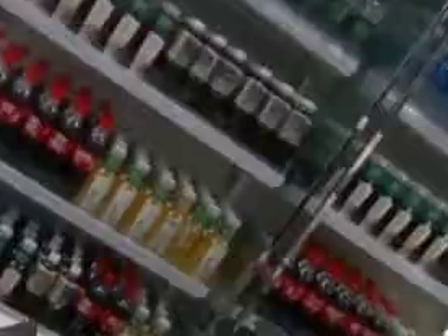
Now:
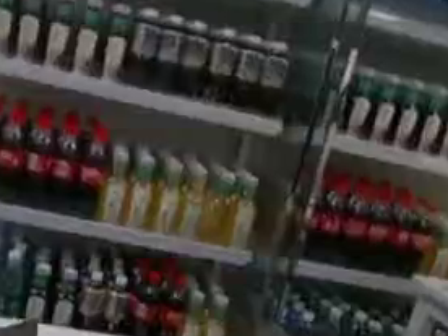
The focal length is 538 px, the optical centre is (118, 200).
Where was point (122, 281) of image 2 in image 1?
[76, 271]
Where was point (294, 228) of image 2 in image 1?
[259, 281]
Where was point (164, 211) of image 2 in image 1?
[141, 219]
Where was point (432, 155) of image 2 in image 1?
[410, 260]
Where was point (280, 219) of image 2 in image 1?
[248, 268]
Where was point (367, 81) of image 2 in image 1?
[377, 170]
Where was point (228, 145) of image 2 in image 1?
[223, 179]
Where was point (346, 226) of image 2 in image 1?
[307, 297]
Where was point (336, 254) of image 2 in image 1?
[288, 319]
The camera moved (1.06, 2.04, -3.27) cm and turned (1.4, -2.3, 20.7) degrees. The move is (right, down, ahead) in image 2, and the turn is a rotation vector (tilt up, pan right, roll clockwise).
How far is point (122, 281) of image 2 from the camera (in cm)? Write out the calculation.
In image 1: (76, 271)
Lens distortion: small
Corrected for the turn = (76, 271) rotated by (-1.4, 2.3, -20.7) degrees = (127, 290)
Shift in y = 290 - 281 = 9 px, too small to triangulate
Estimated depth ~ 144.1 cm
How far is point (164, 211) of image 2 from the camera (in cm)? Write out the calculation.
In image 1: (141, 219)
Lens distortion: small
Corrected for the turn = (141, 219) rotated by (-1.4, 2.3, -20.7) degrees = (170, 219)
Shift in y = 219 - 211 = 8 px, too small to triangulate
Estimated depth ~ 142.2 cm
